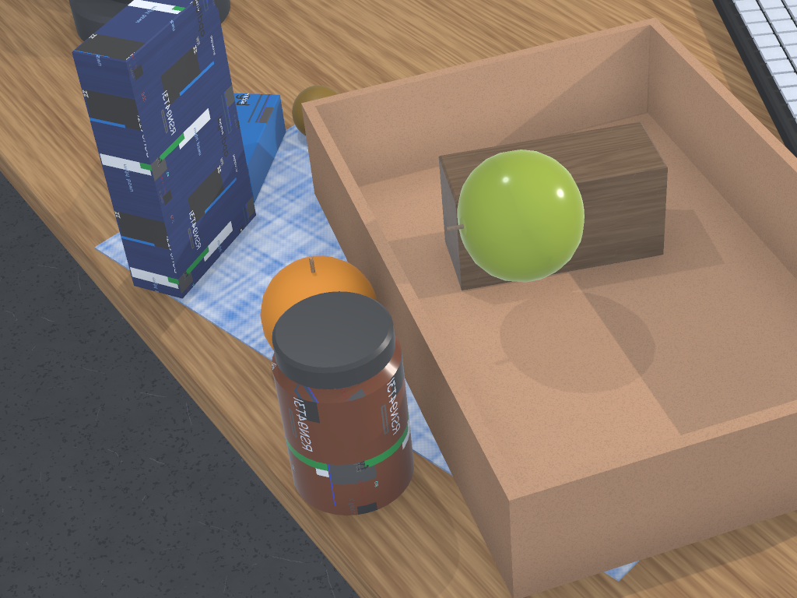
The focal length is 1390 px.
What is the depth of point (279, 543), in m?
1.761
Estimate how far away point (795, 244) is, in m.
0.852
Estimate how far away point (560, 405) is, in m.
0.796
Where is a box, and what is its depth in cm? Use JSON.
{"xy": [167, 138], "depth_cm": 84.4}
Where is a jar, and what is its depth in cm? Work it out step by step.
Location: (343, 402)
Edge pixels: (327, 292), (358, 514)
Size in pixels = sqrt((358 - 327)**2 + (514 - 292)**2) = 224 px
Actual size ~ 12.1 cm
Depth = focal length * actual size / size in pixels = 1390 * 12.1 / 224 = 75.1 cm
